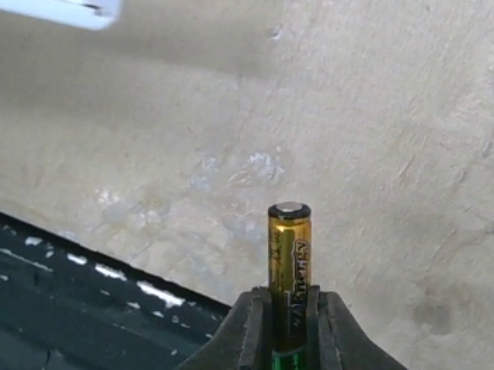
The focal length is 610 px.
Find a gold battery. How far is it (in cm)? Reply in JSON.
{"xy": [286, 213], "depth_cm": 14.1}
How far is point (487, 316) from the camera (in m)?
0.20
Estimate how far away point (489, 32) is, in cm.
18.3
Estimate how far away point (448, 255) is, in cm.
19.7
